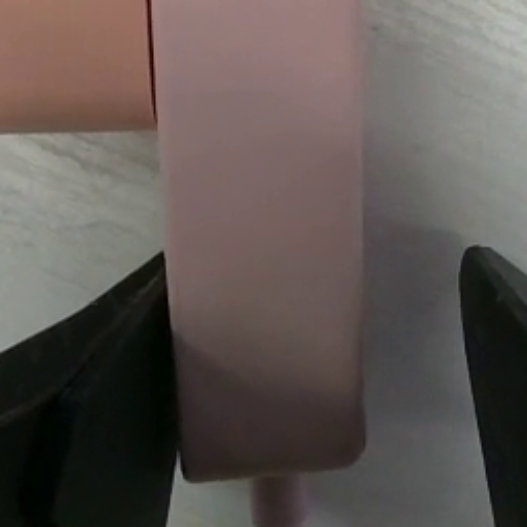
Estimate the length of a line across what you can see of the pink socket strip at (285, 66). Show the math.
Real span ≈ 2.6 cm
Edge pixels: (156, 68), (362, 66)
Span in pixels = √((362 - 156)² + (68 - 66)²) = 206 px
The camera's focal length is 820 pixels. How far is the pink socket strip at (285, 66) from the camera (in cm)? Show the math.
Depth = focal length · real span / span in pixels = 820 · 2.6 / 206 = 10.3 cm
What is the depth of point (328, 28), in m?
0.105
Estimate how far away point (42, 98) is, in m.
0.104
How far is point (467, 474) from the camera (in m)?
0.161
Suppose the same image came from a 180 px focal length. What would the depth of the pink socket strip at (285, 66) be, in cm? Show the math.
Depth = focal length · real span / span in pixels = 180 · 2.6 / 206 = 2.3 cm
